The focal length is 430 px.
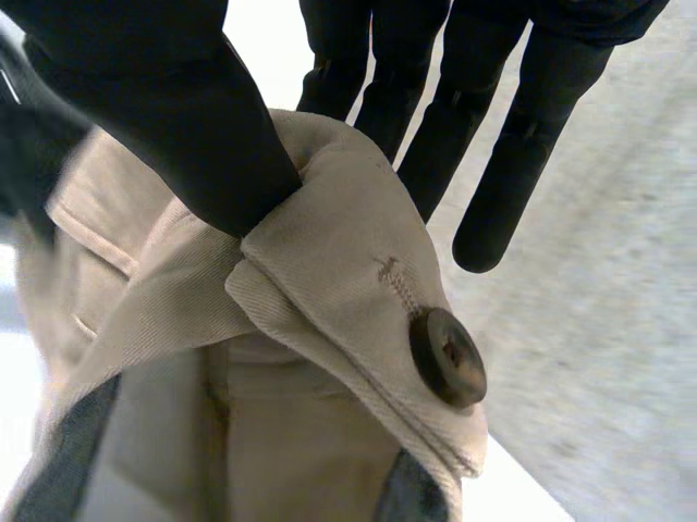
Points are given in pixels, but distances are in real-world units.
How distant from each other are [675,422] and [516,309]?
243 millimetres

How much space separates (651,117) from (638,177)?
0.085m

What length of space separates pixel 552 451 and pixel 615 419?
0.103 meters

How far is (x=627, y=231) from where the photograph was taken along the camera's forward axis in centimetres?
60.2

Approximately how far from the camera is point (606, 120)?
24.80 inches

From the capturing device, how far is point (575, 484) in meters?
0.616

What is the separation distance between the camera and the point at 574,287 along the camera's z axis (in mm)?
637

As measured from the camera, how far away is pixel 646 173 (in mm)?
594

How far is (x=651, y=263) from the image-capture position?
0.582 meters

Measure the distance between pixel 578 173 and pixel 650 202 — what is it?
0.104 meters

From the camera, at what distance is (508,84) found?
71.9cm

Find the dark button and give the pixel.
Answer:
(447,355)

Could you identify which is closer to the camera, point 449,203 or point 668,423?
point 668,423

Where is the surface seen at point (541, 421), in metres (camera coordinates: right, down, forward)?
(0.300, 0.250, 0.649)

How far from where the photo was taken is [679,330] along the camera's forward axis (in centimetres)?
55.9

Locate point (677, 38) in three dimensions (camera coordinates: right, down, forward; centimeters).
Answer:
(45.7, -30.1, 58.4)
